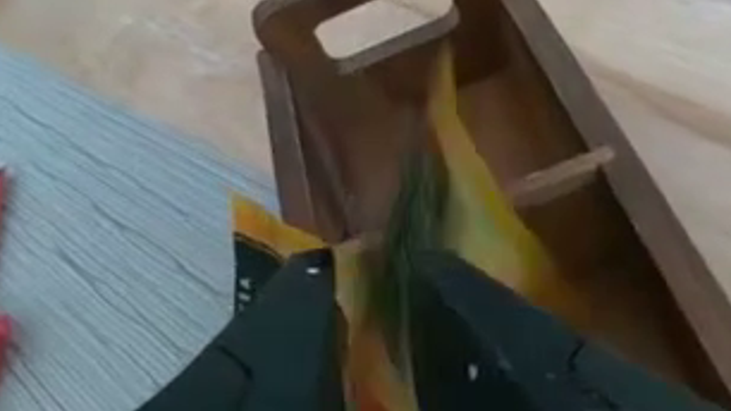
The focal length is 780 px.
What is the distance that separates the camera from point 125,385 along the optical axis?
0.234 meters

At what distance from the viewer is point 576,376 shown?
70 millimetres

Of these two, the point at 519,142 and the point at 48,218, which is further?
the point at 48,218

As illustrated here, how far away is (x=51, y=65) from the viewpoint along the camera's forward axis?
0.360m

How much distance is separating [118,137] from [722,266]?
0.222 m

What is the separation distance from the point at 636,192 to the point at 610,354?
100mm

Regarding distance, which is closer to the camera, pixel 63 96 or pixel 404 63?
pixel 404 63

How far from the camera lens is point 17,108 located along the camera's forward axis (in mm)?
348

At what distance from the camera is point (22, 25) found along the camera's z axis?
0.396 meters

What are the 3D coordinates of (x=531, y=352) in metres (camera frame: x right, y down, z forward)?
(0.015, 0.013, 0.075)

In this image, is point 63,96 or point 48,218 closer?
point 48,218

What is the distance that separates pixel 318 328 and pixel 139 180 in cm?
22.4

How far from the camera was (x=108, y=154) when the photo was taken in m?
0.304

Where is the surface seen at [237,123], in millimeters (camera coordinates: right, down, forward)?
(-49, -31, 289)

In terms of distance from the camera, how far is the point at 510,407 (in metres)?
0.070

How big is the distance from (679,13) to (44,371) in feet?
0.764

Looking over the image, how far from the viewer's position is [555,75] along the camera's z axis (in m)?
0.190

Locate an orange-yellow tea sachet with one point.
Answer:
(440, 211)
